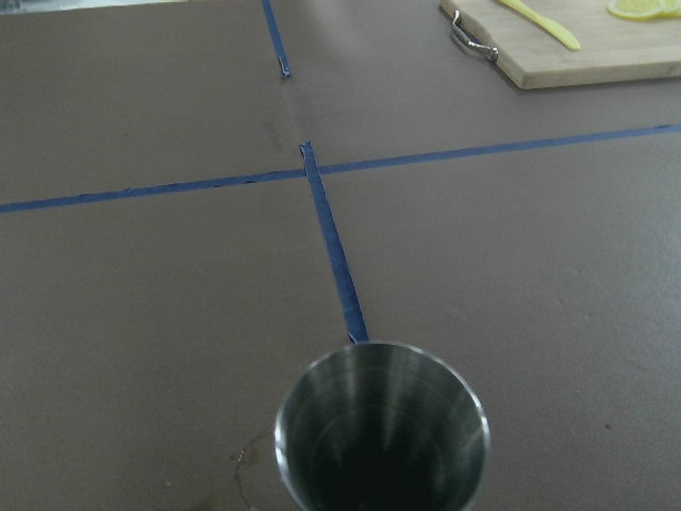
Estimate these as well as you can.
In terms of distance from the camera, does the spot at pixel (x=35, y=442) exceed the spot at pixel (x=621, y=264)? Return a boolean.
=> False
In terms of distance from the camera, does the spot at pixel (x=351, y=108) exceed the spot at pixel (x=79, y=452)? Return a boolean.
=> True
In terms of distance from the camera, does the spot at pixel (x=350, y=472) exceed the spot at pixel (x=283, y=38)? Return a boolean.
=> False
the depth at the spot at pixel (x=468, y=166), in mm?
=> 378 mm.
